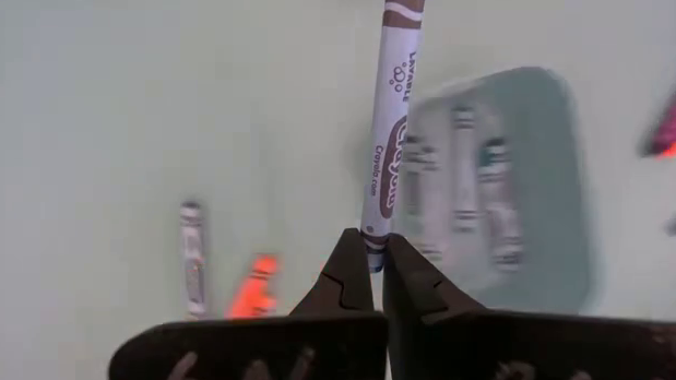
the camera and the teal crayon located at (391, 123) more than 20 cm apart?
Nope

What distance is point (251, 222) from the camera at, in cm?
~20.0 cm

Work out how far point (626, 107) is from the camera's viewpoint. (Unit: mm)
~230 mm

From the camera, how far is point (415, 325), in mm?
~64 mm

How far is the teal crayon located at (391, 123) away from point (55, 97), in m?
~0.191 m

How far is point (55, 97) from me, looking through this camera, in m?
~0.181 m

